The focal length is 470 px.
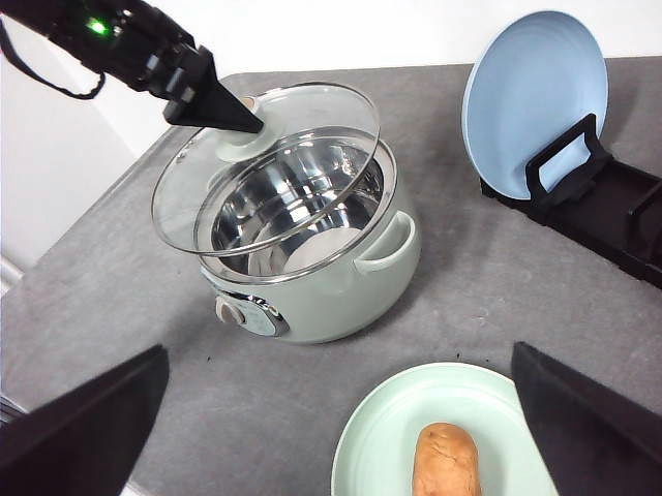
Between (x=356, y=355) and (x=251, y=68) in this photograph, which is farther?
(x=251, y=68)

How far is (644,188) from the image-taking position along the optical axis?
0.517 meters

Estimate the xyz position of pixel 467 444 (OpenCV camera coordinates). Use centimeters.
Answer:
(10.1, 15.8, 37.5)

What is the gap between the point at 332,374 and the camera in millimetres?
505

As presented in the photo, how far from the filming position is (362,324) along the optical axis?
498mm

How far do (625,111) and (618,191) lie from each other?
15.6 centimetres

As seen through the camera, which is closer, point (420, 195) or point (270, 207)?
point (270, 207)

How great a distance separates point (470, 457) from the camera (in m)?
0.366

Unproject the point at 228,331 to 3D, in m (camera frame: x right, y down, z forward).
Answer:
(-0.141, 0.107, 0.591)

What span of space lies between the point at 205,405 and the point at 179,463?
0.063m

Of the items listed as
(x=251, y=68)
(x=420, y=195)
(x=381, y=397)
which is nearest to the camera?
(x=381, y=397)

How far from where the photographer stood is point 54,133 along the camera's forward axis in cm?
142.5

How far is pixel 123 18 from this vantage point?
369 millimetres

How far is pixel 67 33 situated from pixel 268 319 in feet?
0.965

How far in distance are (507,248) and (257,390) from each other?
325 millimetres

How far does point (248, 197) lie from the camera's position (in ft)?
1.860

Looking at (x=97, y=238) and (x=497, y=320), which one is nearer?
(x=497, y=320)

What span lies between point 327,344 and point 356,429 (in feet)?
0.376

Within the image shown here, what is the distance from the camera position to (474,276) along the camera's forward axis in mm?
527

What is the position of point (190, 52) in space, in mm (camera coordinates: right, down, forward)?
(-129, -168, 406)

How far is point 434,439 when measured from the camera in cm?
38.0

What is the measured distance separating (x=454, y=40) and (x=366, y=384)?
0.608 metres

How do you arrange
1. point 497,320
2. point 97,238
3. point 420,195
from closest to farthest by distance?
point 497,320 → point 420,195 → point 97,238
